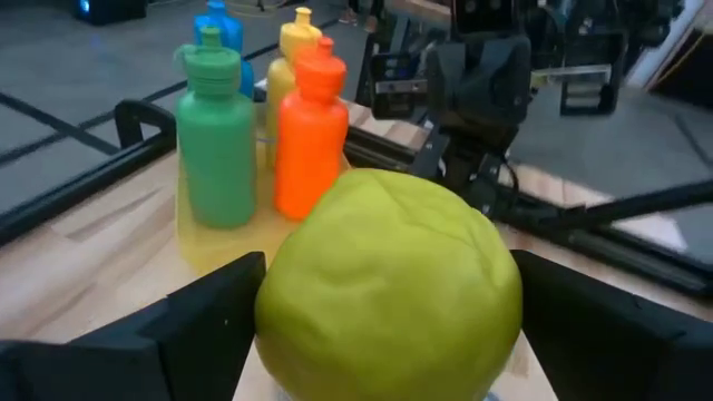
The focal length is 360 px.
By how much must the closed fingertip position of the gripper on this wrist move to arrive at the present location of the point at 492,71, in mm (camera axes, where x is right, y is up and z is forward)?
(79, 107, 129)

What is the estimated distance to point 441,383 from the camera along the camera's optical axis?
7.9 centimetres

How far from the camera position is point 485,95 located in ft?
0.77

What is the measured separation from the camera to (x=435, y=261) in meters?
0.08

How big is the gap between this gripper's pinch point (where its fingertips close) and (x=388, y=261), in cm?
3.0

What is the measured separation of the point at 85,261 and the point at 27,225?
0.07 metres

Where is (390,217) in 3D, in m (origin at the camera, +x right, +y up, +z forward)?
(0.008, -0.003, 0.088)

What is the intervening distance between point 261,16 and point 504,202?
3.88 metres

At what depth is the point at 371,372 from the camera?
0.252 feet

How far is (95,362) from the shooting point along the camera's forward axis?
0.04 m

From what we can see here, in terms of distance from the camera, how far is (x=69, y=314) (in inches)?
11.81

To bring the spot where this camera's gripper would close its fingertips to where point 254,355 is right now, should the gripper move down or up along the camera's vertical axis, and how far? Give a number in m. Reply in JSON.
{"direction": "down", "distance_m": 0.109}

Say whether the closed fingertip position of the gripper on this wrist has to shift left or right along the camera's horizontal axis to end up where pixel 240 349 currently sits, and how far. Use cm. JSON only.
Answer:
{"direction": "left", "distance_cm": 3.9}

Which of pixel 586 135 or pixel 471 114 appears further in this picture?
pixel 586 135

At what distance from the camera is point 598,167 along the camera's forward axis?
254.0cm

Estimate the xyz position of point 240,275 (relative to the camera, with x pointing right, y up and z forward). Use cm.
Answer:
(-2.8, -1.7, 8.6)

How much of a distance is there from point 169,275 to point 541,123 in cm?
321.3

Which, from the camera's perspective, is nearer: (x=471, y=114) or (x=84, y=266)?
(x=471, y=114)

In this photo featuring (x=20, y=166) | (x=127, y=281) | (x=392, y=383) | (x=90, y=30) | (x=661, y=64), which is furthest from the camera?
(x=661, y=64)

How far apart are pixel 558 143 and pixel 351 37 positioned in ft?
7.33

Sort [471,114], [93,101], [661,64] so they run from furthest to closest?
1. [661,64]
2. [93,101]
3. [471,114]

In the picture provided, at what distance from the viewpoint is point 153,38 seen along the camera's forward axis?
2855 mm

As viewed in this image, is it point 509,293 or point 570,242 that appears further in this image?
point 570,242

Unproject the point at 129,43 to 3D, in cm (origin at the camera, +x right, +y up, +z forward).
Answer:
(-173.9, 121.8, 270.8)

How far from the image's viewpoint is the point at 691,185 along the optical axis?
393 millimetres

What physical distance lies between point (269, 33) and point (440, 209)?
12.166 ft

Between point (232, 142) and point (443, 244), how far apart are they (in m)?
0.29
